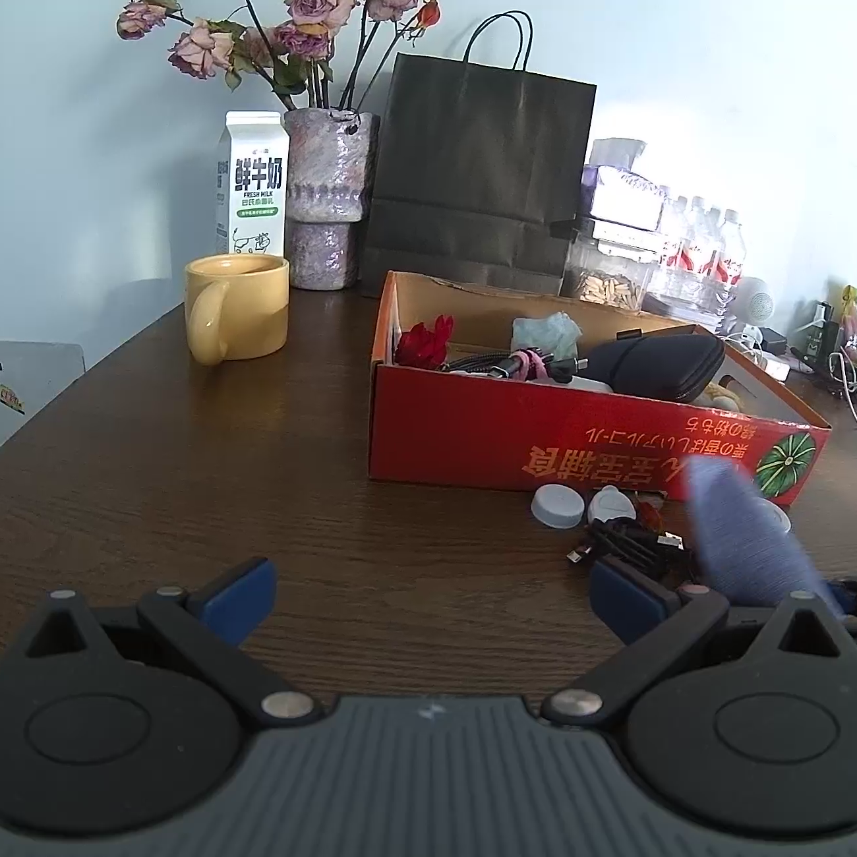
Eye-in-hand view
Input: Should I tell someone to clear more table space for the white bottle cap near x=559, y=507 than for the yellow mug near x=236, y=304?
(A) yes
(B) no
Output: B
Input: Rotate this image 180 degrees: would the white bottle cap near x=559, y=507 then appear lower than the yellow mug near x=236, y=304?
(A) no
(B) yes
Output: A
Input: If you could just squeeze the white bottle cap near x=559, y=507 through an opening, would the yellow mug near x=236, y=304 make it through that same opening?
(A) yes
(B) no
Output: B
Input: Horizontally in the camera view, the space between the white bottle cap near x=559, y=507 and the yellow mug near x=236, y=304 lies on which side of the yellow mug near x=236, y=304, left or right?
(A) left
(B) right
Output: B
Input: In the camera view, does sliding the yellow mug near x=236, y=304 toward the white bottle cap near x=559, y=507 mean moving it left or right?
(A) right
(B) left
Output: A
